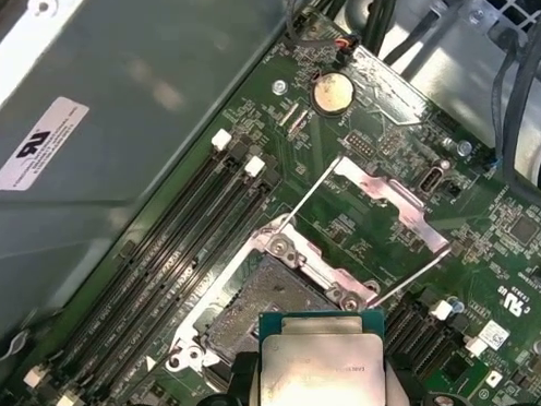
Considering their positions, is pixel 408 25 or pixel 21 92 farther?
pixel 408 25

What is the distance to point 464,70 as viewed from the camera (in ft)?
0.76

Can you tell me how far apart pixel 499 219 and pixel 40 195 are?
0.679 feet

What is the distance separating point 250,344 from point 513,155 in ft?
0.51

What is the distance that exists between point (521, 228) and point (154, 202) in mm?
192

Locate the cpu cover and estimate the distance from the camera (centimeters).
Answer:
(386, 195), 21.9 centimeters

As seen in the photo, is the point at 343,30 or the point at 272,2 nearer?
the point at 272,2

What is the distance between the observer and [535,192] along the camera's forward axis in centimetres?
20.8

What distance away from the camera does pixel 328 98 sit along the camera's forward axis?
217 mm

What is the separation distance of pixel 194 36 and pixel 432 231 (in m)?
0.15

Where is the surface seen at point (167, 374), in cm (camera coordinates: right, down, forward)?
(-5.3, 9.0, 22.9)

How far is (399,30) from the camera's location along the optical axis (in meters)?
0.24

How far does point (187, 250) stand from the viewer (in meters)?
0.23

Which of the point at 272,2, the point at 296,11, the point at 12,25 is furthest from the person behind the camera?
the point at 296,11

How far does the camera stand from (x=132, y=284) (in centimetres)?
22.8

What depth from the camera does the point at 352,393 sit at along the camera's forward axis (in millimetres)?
149

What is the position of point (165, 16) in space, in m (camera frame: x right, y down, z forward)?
(-0.030, -0.052, 0.123)

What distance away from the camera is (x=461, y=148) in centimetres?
21.8
